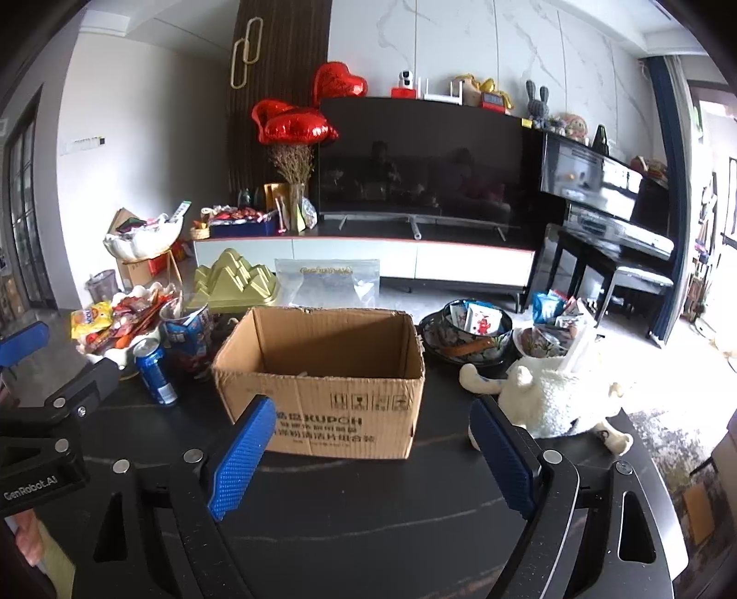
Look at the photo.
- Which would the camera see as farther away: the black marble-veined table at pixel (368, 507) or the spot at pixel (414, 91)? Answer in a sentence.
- Between the black marble-veined table at pixel (368, 507) and the spot at pixel (414, 91), the more distant from the lens is the spot at pixel (414, 91).
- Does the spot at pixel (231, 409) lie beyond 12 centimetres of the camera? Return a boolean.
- true
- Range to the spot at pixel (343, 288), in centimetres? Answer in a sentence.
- Relative to the camera, the spot at pixel (343, 288) sits at a depth of 52.4 centimetres.
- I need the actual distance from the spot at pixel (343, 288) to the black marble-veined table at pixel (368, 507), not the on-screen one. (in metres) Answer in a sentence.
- The estimated distance from the black marble-veined table at pixel (368, 507) to the spot at pixel (343, 288) is 0.371 metres.
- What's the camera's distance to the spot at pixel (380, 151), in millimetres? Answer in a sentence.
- The estimated depth of the spot at pixel (380, 151) from the camera is 1373 millimetres.
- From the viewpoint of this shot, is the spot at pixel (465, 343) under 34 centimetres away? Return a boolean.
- false
